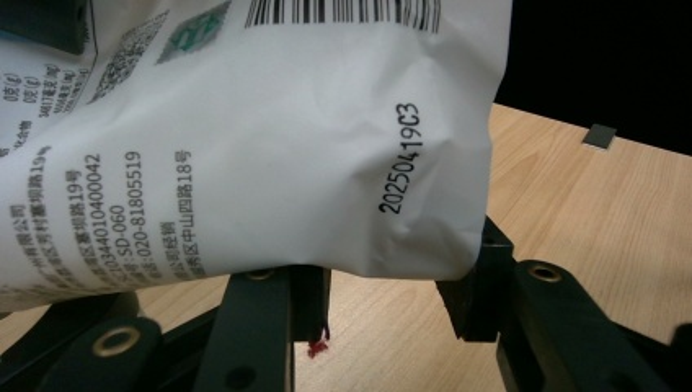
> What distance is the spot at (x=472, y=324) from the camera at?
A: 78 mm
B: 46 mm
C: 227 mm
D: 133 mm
A: 78 mm
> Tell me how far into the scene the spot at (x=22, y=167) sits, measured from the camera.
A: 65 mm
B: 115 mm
A: 65 mm
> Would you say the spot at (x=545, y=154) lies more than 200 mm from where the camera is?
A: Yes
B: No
A: Yes
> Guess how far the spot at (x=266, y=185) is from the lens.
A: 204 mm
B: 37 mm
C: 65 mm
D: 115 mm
C: 65 mm
